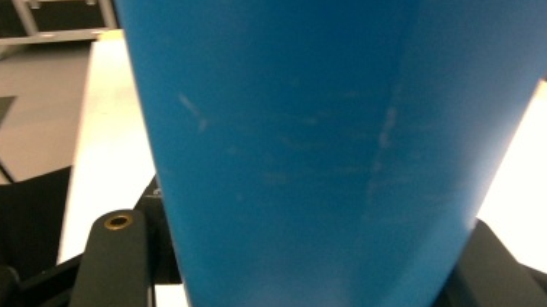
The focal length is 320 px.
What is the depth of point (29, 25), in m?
1.616
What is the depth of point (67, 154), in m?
1.235
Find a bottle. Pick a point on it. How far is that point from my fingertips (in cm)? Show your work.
Where the fingertips would meet: pixel (264, 167), depth ≈ 11.2 cm
Bottle: pixel (310, 142), depth ≈ 4.0 cm
Ahead = object depth - fingertip depth = 4.0 - 11.2 = -7.2 cm
Right of the fingertips ≈ 0.0 cm
Down from the fingertips ≈ -0.7 cm
Straight-line distance = sqrt(ahead^2 + right^2 + down^2) = sqrt((-7.2)^2 + 0.0^2 + (-0.7)^2) = 7.2 cm
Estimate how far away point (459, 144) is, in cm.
4.1
